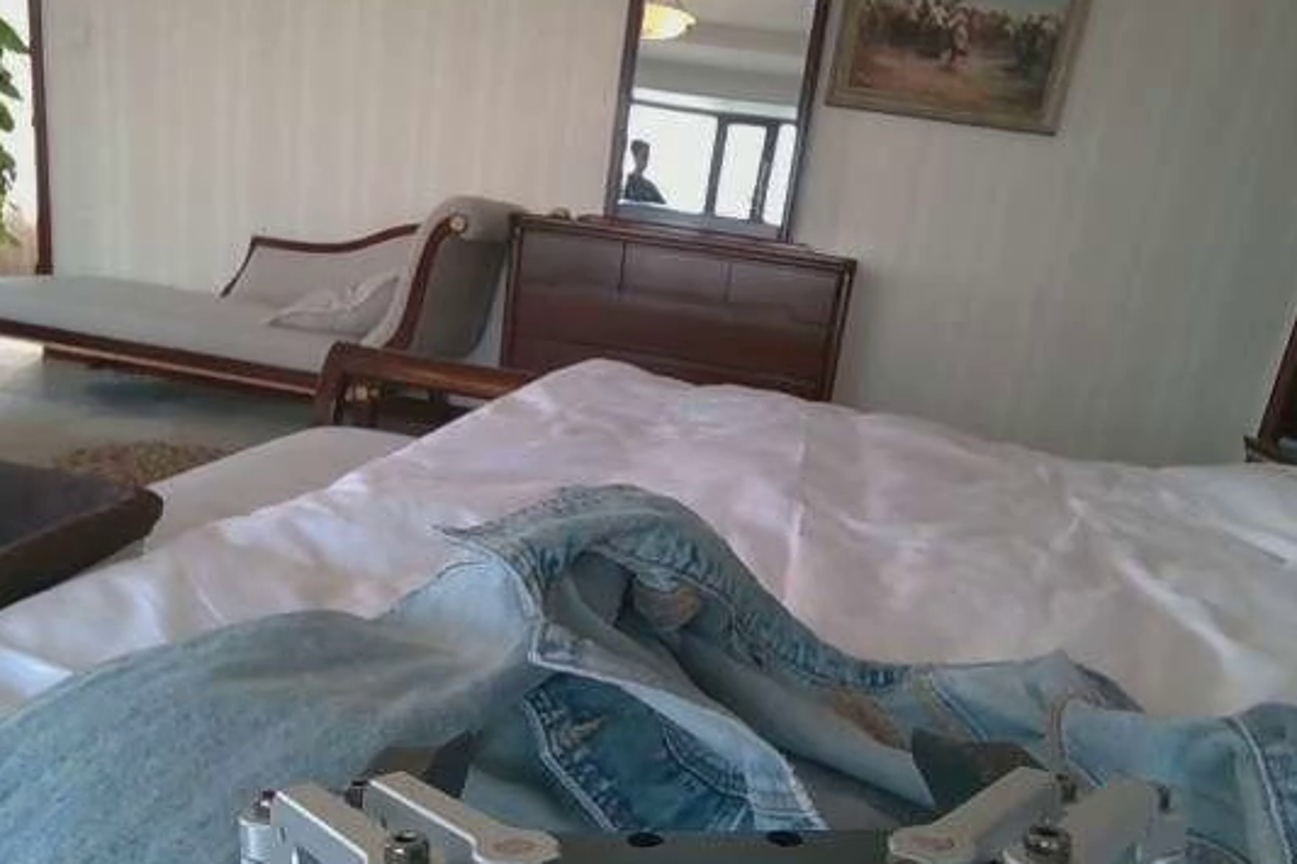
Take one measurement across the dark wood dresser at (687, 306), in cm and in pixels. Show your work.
Real size ≈ 112.1 cm
Edge pixels: (510, 290), (842, 321)
Apparent size = √((842 − 510)² + (321 − 290)²) = 333 px
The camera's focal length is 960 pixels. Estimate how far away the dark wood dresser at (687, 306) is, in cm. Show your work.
Distance from the camera = focal length × real size ÷ apparent size = 960 × 112.1 ÷ 333 = 323.2 cm
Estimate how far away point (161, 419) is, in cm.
333.8
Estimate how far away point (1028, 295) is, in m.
3.48
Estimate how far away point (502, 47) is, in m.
3.51
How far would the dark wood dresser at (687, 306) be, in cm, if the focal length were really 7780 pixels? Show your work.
Distance from the camera = focal length × real size ÷ apparent size = 7780 × 112.1 ÷ 333 = 2619.0 cm
